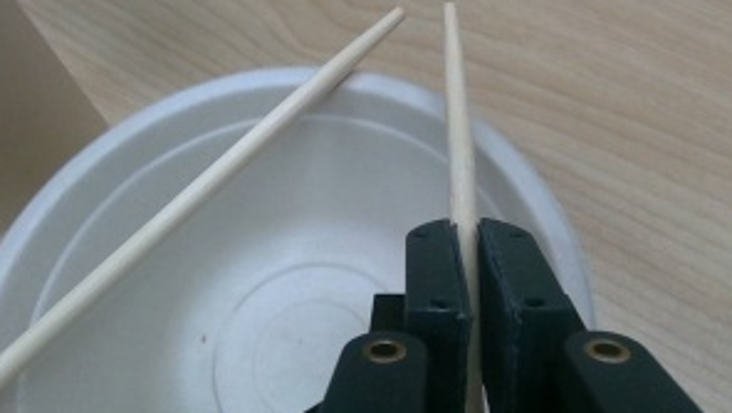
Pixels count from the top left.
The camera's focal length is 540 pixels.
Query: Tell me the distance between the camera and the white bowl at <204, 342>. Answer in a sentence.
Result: Along the camera's viewing axis, the white bowl at <204, 342> is 15.9 cm out.
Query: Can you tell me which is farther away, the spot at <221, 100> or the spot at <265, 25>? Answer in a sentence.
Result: Seen from the camera, of the spot at <221, 100> and the spot at <265, 25> the further one is the spot at <265, 25>.
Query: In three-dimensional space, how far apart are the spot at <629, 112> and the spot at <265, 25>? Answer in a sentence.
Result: The distance from the spot at <629, 112> to the spot at <265, 25> is 13.8 cm.
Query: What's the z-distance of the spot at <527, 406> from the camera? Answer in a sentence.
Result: The range from the camera to the spot at <527, 406> is 7.4 cm.
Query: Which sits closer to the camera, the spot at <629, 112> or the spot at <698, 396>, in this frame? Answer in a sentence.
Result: Of the spot at <629, 112> and the spot at <698, 396>, the one in front from the camera's view is the spot at <698, 396>.
